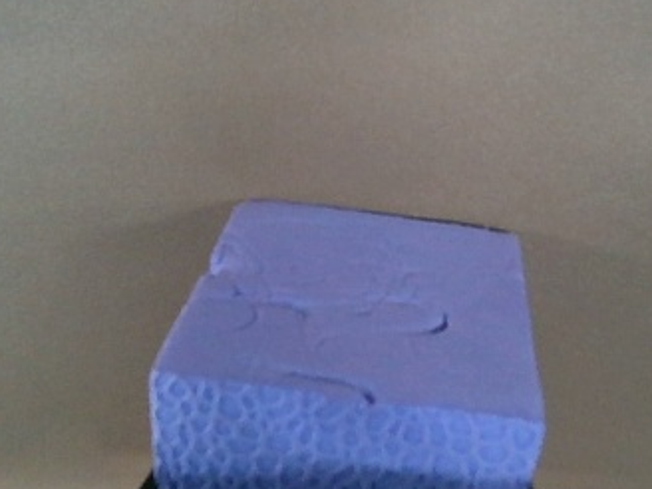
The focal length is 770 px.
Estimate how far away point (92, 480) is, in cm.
19.5
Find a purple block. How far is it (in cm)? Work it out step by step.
Location: (344, 394)
Edge pixels: (152, 409), (537, 454)
Size in the image = √((537 − 152)² + (454 − 409)²) = 388 px
Actual size ≈ 5.6 cm
Distance = focal length × actual size ÷ size in the image = 770 × 5.6 ÷ 388 = 11.1 cm
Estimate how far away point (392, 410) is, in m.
0.109
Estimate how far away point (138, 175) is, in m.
0.160
